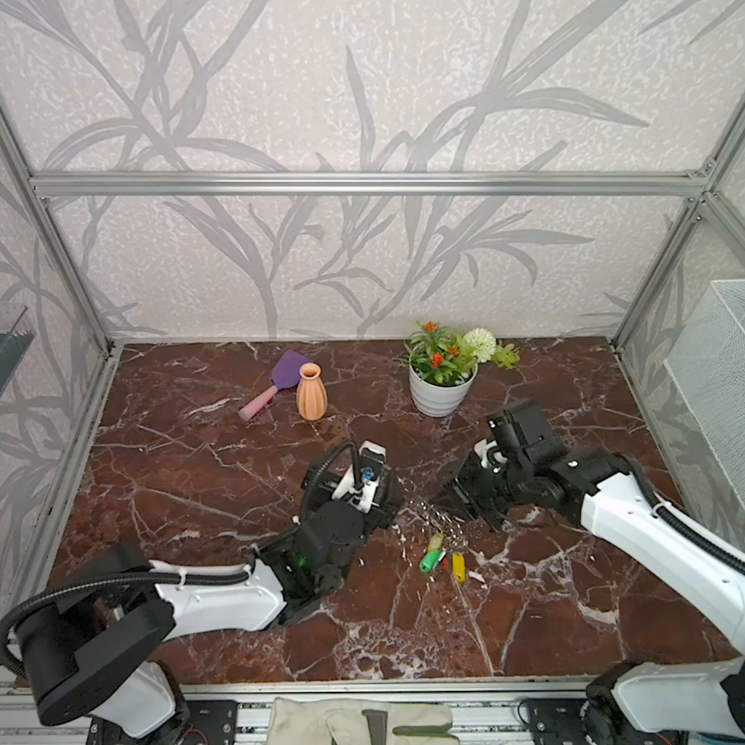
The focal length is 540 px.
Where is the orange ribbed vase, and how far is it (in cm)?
(312, 399), 103.4 cm
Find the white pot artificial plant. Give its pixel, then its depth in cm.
(443, 365), 99.3 cm
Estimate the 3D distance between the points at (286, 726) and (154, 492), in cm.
45.2
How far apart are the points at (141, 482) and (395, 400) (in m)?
0.519
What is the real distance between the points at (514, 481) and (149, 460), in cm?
68.6
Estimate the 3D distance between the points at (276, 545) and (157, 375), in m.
0.623
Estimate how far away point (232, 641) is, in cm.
82.9
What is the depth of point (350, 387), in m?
1.153
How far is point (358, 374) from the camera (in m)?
1.175
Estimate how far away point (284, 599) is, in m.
0.604
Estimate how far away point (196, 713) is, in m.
0.767
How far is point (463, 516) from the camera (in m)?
0.737
